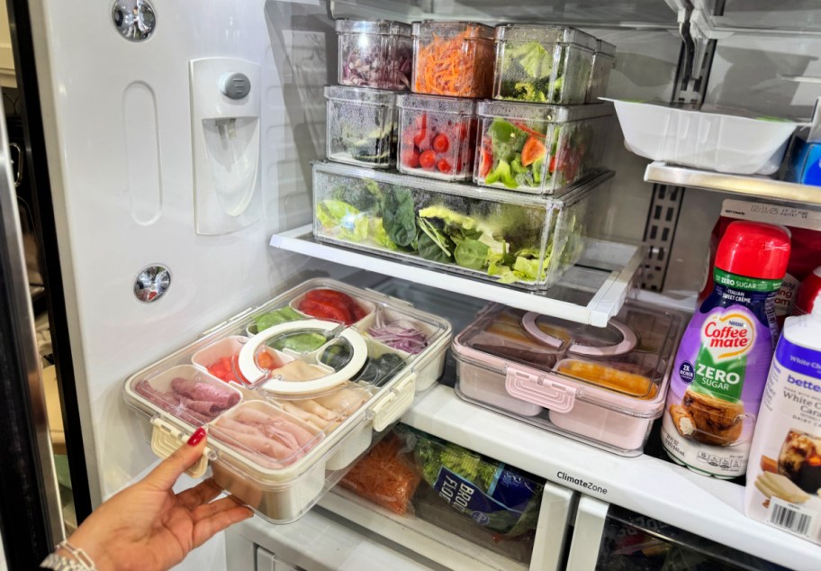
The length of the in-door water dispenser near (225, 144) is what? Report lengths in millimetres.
189 mm
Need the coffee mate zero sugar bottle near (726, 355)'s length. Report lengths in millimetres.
246 mm
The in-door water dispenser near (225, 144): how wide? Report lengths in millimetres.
70 mm
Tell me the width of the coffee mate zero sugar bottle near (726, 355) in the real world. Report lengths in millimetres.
86 mm
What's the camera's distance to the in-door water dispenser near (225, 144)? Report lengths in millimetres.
889 mm
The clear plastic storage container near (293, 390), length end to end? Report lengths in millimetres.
327 mm
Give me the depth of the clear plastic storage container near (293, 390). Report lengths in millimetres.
819 mm
